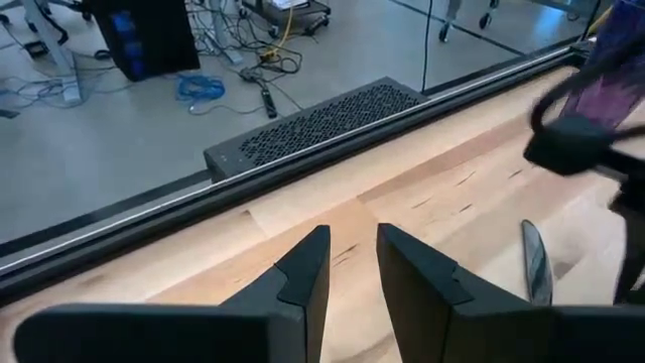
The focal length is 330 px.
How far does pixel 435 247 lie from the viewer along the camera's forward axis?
1.000 feet

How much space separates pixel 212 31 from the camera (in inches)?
97.86

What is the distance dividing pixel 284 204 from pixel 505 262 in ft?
0.710

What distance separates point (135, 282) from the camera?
0.271 meters

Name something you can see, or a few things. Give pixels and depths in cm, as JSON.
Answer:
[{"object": "black grille", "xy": [313, 127], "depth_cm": 80.5}]

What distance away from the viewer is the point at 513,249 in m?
0.305

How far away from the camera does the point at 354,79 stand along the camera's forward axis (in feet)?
7.236

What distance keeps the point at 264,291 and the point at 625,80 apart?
48.4cm

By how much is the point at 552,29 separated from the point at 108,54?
3726 mm

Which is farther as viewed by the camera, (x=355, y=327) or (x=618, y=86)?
(x=618, y=86)

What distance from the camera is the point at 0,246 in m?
1.244

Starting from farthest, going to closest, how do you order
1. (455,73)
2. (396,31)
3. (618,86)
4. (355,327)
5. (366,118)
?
(396,31) → (455,73) → (366,118) → (618,86) → (355,327)

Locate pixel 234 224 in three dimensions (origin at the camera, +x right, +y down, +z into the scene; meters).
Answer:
(-0.089, 0.038, 0.318)

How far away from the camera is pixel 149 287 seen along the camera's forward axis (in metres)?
0.269

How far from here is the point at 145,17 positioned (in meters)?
1.931

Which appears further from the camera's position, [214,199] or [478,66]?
[478,66]

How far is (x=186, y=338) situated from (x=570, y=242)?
377mm

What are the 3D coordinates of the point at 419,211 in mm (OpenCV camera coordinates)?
(97, 27, 336)
